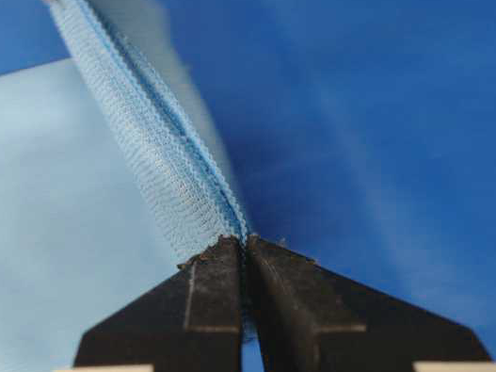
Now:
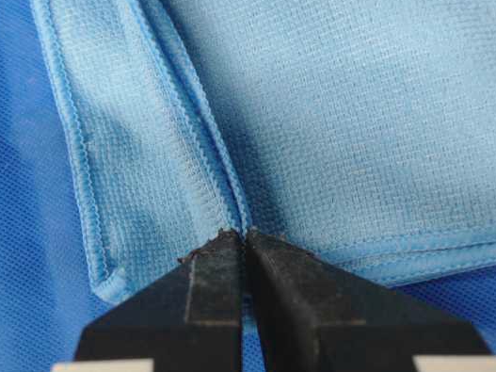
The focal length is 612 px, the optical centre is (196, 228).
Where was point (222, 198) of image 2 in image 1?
moved
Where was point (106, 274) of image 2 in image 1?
out of view
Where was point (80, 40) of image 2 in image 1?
out of view
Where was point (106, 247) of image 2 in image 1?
out of view
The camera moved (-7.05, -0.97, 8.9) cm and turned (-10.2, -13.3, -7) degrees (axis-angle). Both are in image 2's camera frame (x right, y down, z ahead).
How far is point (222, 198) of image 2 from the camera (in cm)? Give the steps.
Same point in image 1: it moved, so can't triangulate
Depth by eye ≈ 17.1 cm
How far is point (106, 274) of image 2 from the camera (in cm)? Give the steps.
Same point in image 1: out of view, so can't triangulate
Depth by eye ≈ 18.0 cm
